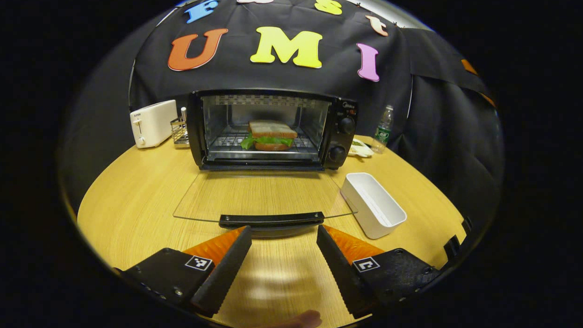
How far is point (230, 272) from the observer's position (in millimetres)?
72

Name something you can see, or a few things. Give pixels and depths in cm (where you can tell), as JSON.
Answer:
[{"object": "black electric oven", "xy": [271, 129], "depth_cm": 29.4}, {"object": "wire holder", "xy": [179, 131]}, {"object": "empty white rectangular tray", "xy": [373, 204]}, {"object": "white toaster", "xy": [152, 122]}, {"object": "water bottle", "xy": [383, 129]}]

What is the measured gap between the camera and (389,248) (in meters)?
0.159

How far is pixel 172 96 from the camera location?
0.449 meters

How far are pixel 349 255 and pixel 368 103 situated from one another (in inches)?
32.59

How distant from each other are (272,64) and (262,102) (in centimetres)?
44.3

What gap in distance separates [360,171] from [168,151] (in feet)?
1.813

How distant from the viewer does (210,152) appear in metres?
0.277

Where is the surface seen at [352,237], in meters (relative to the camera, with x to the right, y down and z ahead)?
(0.054, 0.073, 0.109)

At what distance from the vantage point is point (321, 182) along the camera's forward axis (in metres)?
0.300

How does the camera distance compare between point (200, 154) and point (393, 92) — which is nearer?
point (200, 154)

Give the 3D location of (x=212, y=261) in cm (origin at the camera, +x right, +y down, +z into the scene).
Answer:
(-5.0, 7.2, 6.6)

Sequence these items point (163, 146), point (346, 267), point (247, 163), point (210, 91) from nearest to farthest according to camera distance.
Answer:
point (346, 267) → point (210, 91) → point (247, 163) → point (163, 146)

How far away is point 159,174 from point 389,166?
2.108 feet

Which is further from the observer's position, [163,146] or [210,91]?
[163,146]

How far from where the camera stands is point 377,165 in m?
0.403

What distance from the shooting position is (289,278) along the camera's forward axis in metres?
0.124

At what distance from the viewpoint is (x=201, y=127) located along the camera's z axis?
0.232 meters
